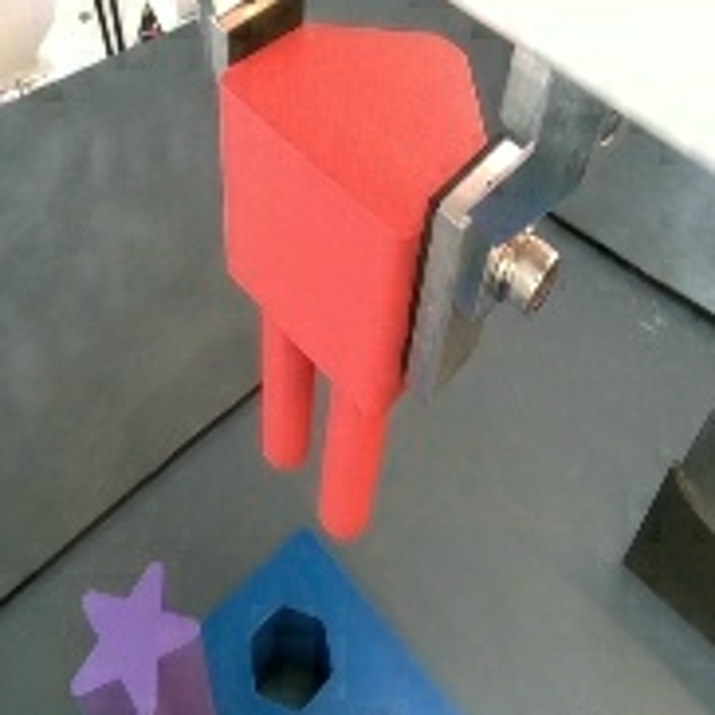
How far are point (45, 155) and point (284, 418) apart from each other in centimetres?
29.7

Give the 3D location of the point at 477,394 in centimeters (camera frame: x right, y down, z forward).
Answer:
(9.3, 2.2, 49.3)

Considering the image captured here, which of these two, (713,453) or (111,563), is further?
(713,453)

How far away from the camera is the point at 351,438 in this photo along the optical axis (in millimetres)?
164

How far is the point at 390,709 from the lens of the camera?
0.298 m

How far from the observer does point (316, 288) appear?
0.131m

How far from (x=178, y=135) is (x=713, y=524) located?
393 millimetres

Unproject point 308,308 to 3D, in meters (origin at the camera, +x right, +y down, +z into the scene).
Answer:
(-0.011, -0.008, 0.137)

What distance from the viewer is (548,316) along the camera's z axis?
552mm

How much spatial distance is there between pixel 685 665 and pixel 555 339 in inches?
8.65

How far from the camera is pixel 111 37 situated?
1.742 feet

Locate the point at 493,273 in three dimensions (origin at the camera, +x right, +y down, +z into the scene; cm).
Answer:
(2.4, -1.1, 11.4)

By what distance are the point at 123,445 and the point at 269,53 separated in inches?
12.68

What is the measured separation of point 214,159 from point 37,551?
244 mm

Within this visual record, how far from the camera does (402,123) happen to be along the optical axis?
0.128 m

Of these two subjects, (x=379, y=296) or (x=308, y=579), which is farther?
(x=308, y=579)

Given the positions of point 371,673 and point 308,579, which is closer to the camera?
point 371,673

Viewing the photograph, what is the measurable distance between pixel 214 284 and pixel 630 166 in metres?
0.401

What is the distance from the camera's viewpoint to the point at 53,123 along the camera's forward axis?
1.286ft

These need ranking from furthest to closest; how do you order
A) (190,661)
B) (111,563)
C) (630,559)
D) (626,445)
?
(626,445) > (630,559) > (111,563) > (190,661)

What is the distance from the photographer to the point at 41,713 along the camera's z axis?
1.077 feet

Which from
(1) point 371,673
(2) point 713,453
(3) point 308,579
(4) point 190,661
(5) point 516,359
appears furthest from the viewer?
(5) point 516,359

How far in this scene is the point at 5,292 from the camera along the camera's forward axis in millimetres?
369
